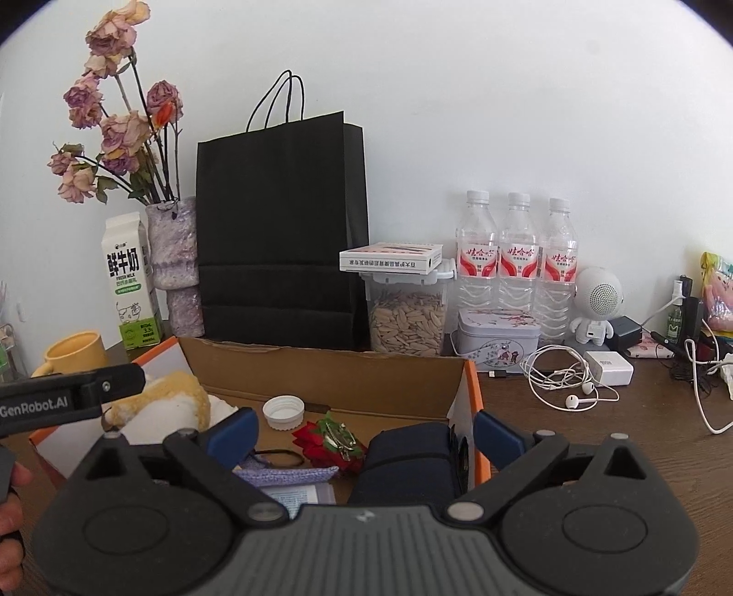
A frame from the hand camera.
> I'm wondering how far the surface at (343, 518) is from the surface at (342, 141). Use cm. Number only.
41.1
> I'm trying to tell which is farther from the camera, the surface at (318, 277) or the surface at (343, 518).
surface at (318, 277)
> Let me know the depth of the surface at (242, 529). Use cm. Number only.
5.3
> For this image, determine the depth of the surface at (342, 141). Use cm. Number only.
36.9
